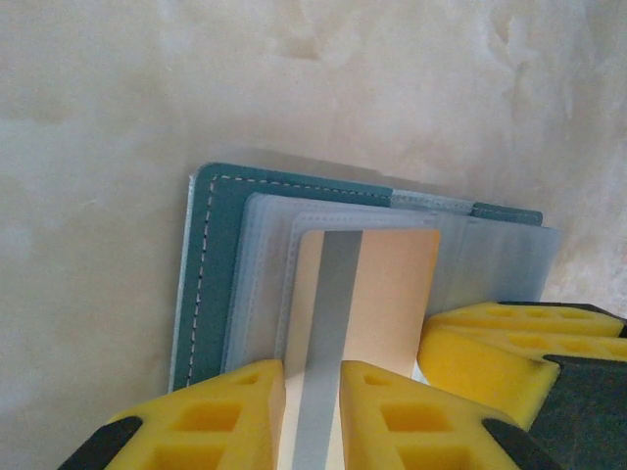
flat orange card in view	yes
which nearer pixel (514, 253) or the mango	no mango in view
